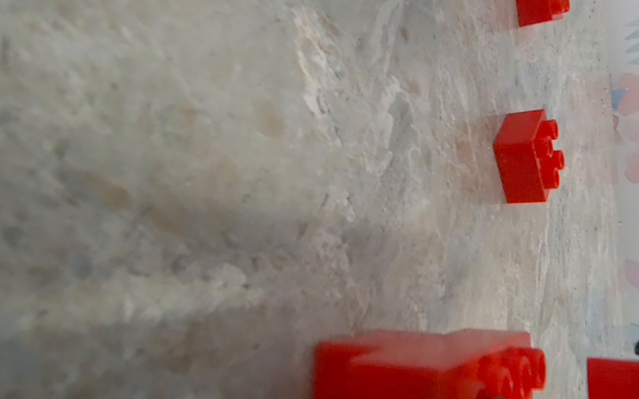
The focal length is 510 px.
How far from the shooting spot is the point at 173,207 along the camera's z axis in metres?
0.097

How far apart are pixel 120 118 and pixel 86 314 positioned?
0.028m

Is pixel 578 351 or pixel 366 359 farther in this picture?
pixel 578 351

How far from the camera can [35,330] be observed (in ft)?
0.264

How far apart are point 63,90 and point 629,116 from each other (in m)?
0.672

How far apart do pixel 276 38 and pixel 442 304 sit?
105 millimetres

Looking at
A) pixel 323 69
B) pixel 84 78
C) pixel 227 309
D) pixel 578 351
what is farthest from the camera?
pixel 578 351

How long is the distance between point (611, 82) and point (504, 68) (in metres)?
0.463

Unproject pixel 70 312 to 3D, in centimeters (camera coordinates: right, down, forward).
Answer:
(-3.5, 1.4, 8.4)

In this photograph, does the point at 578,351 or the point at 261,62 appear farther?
the point at 578,351

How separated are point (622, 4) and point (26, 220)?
71.6cm

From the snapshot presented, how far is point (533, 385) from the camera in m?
0.118

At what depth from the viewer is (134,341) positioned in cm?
9.2

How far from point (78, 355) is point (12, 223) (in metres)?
0.021

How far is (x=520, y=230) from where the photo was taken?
249mm

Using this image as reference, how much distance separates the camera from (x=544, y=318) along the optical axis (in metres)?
0.278

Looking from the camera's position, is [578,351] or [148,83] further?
[578,351]

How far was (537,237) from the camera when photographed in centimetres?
27.3

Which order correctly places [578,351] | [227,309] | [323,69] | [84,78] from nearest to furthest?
1. [84,78]
2. [227,309]
3. [323,69]
4. [578,351]

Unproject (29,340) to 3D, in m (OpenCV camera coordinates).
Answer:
(-0.038, 0.017, 0.080)

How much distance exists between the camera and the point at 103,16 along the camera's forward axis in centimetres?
8.7

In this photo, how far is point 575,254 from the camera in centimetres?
35.0

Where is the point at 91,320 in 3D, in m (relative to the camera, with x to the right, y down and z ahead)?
(-0.033, 0.016, 0.086)
